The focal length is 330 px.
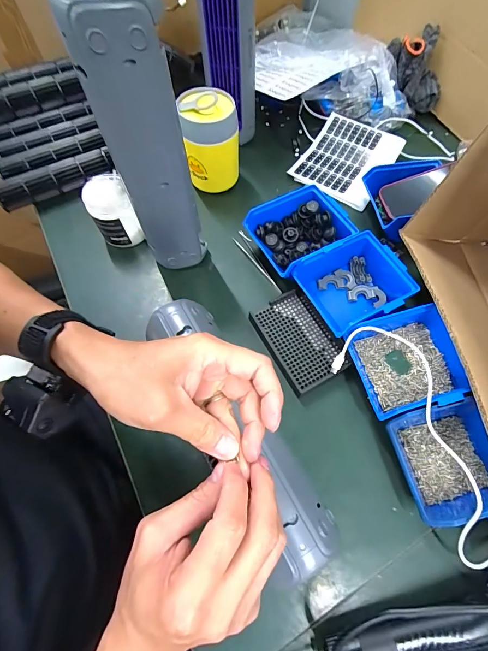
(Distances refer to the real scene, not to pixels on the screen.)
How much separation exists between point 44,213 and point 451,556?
2.467ft

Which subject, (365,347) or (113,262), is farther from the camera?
(113,262)

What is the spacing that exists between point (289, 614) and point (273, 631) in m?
0.021

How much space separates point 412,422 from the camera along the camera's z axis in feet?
1.283

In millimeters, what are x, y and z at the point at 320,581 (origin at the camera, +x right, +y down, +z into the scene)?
(82, 270, 338)

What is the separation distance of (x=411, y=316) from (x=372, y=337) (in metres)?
0.057

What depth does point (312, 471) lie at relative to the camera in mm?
378

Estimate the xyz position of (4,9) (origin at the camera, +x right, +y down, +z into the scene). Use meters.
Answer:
(-0.421, -0.563, 0.616)

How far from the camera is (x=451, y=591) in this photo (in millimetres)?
313

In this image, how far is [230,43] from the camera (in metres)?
0.544

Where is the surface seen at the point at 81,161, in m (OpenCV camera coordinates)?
(-0.279, -0.285, 0.589)

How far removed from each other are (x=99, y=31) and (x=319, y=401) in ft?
1.374

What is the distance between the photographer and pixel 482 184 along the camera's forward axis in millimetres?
386

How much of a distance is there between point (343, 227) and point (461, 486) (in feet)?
1.214

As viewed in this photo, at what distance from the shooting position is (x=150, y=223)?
1.486 feet

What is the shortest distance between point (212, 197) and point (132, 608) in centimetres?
56.9

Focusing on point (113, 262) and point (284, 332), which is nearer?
point (284, 332)

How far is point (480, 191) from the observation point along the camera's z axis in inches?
15.60

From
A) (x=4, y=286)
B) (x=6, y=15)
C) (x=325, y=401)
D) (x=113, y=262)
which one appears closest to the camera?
(x=4, y=286)

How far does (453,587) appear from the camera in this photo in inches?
12.40

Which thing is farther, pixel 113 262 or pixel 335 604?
pixel 113 262

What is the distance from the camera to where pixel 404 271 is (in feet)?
1.414

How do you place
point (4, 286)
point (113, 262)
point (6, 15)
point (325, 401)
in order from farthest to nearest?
point (6, 15), point (113, 262), point (325, 401), point (4, 286)
